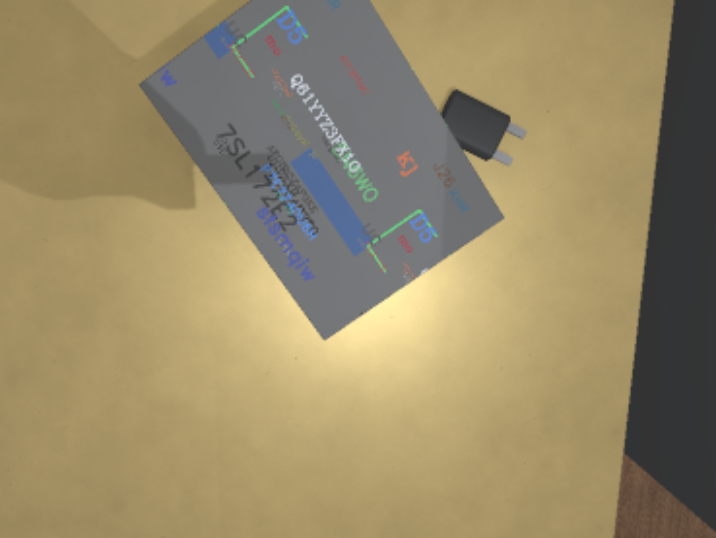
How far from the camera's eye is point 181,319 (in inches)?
18.94

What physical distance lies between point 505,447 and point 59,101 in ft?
1.49

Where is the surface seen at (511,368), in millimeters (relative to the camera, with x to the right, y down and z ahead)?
(128, 84, 516)

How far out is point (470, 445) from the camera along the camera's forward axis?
524 millimetres

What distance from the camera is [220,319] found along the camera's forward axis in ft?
1.59

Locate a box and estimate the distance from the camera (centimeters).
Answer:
[323, 142], 39.5 centimeters

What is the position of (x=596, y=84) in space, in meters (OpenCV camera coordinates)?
(0.182, -0.140, 0.485)

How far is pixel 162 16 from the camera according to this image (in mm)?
445

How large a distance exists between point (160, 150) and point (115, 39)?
0.274 feet

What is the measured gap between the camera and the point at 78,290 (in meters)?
0.47

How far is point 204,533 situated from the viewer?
0.51 metres

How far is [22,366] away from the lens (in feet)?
1.55

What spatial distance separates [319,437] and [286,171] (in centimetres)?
23.6

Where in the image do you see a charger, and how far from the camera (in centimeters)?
(478, 127), 46.5 centimeters

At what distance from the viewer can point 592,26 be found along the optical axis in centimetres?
47.8

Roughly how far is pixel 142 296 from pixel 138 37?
0.19 m
